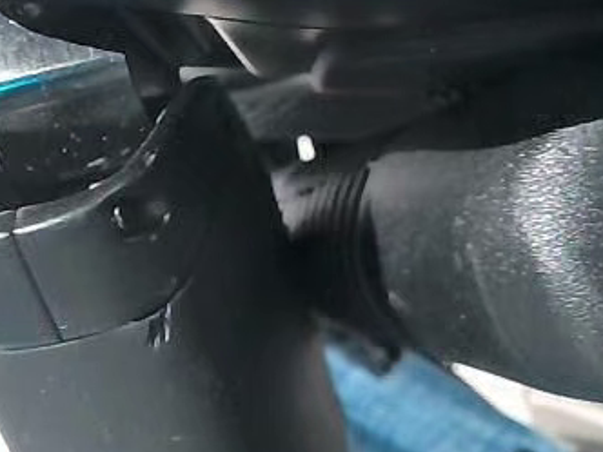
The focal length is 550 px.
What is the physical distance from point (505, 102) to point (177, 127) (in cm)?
4.3

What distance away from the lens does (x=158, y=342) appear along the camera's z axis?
0.227 ft

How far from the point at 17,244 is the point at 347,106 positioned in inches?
2.05

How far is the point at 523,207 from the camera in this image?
0.224ft

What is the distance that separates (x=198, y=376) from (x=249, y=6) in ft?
0.14

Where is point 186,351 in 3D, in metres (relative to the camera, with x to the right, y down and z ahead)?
(-0.015, 0.016, 0.070)

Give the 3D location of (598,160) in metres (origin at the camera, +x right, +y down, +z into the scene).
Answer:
(0.037, -0.008, 0.066)

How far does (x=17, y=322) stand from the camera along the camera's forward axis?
6.9 cm

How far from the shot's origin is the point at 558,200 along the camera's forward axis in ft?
0.22

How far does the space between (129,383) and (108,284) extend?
0.044ft

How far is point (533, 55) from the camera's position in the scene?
0.221 feet

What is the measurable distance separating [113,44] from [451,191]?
0.05m

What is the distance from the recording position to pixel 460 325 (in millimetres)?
76

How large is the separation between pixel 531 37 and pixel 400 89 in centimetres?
2.1

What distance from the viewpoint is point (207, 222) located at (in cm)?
7.3

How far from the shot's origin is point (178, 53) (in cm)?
7.4

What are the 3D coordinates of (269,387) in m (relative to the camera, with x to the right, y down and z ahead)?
(-0.005, 0.023, 0.077)

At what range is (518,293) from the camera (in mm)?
68
